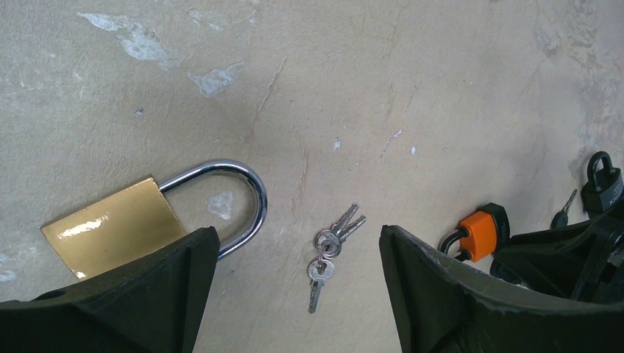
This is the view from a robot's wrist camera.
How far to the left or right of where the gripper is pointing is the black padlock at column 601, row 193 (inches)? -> 14.0 in right
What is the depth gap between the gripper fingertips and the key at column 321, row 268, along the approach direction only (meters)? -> ~0.024 m
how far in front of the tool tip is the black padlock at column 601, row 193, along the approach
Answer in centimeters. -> ~16.3 cm
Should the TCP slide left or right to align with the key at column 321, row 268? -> right
